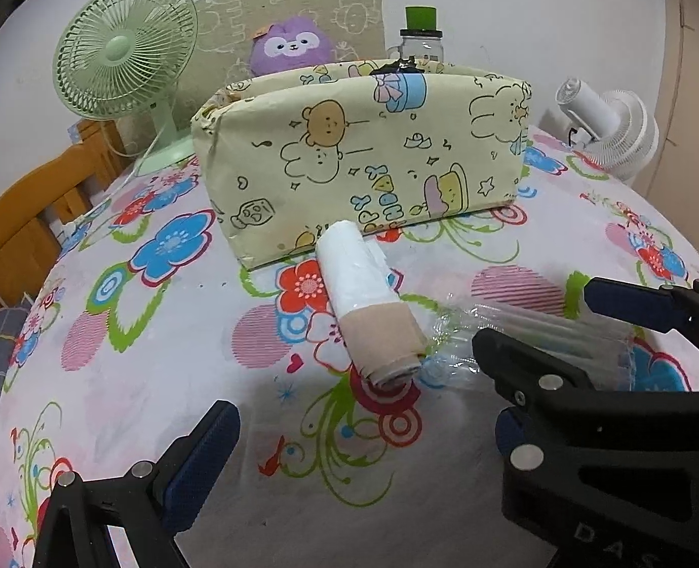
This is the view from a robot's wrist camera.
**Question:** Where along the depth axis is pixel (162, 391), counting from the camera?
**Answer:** 131 mm

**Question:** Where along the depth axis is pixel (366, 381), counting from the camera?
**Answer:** 128 mm

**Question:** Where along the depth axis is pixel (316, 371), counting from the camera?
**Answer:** 133 mm

